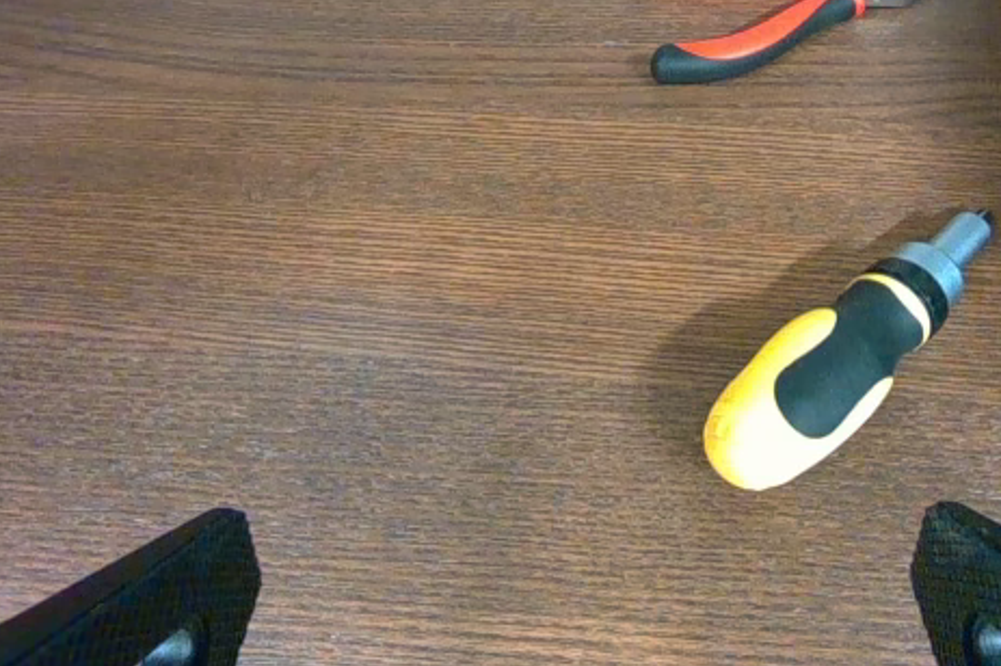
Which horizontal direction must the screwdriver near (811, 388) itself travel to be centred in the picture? Left
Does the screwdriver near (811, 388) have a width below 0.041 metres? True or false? True
